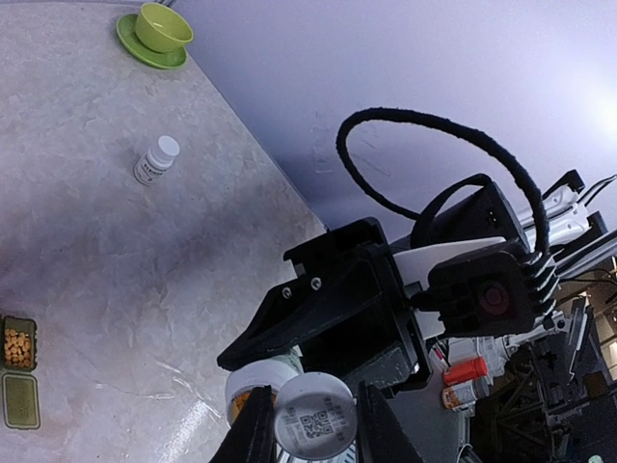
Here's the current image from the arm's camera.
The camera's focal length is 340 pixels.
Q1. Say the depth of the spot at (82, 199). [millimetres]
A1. 295 mm

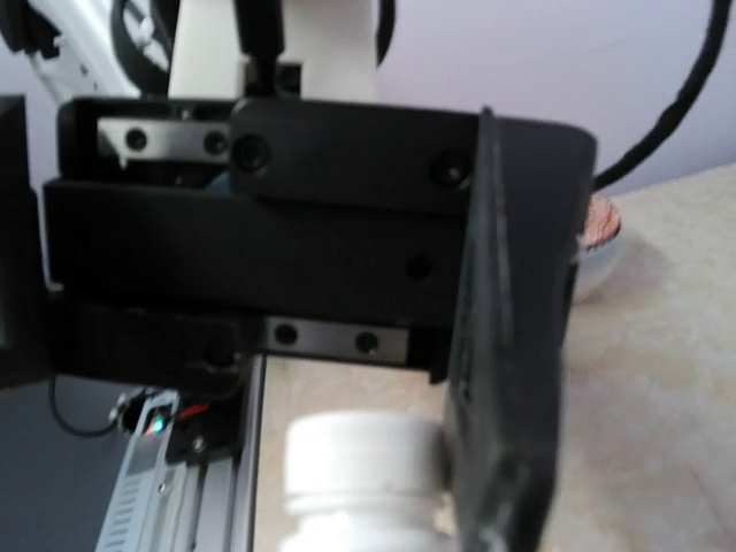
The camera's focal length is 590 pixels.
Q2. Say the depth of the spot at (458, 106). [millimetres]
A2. 680 mm

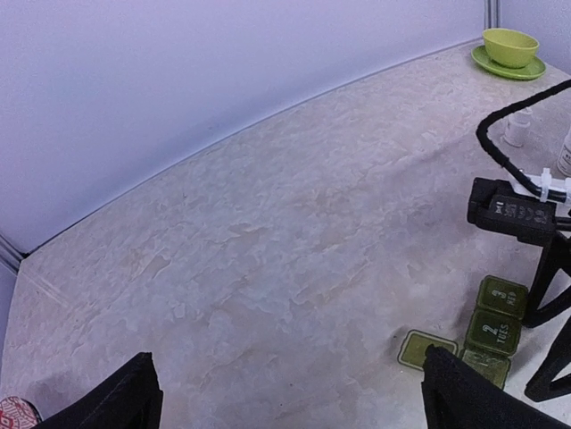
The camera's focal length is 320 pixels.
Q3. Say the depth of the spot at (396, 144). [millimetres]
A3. 375 mm

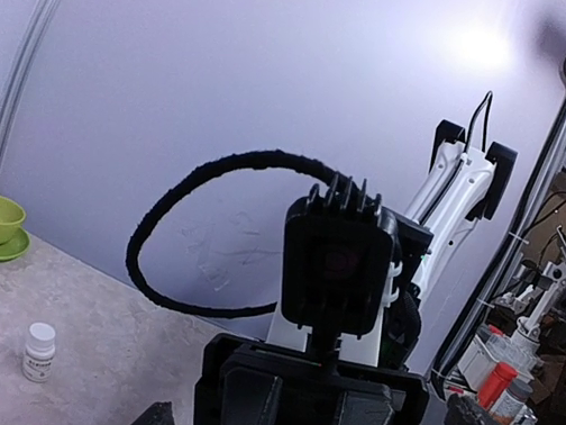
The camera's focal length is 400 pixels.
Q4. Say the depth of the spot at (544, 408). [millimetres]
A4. 2158 mm

